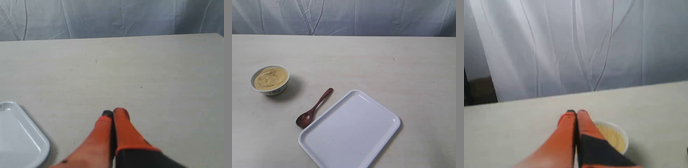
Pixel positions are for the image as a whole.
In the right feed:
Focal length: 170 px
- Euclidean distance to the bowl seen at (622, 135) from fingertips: 29 cm.
